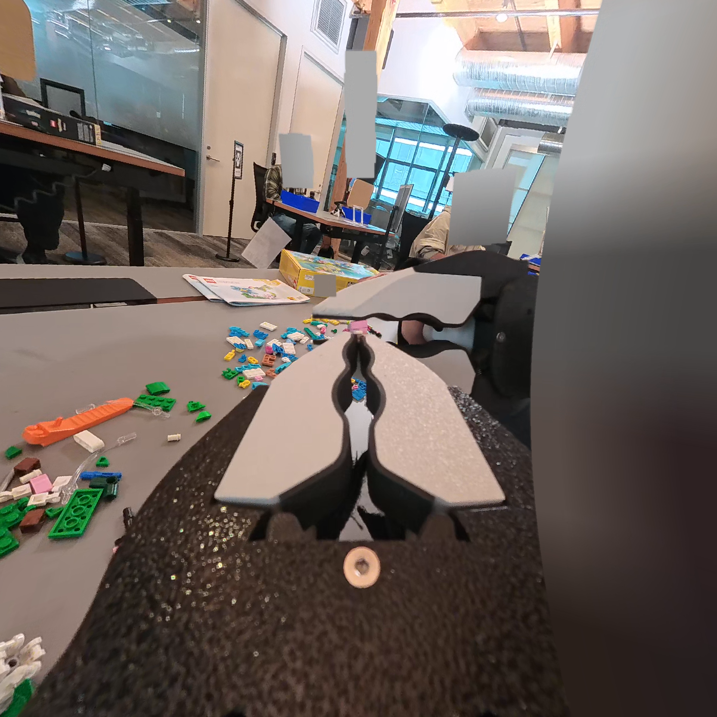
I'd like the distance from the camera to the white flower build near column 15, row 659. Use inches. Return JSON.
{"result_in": 5.0}
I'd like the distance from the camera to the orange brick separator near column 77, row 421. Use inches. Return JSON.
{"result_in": 9.8}
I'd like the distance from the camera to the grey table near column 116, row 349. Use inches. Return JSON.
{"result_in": 14.0}
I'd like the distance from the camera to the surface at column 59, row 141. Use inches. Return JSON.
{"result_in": 44.0}
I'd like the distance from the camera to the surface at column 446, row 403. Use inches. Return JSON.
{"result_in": 3.5}
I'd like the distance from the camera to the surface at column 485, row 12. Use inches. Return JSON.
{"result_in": 125.7}
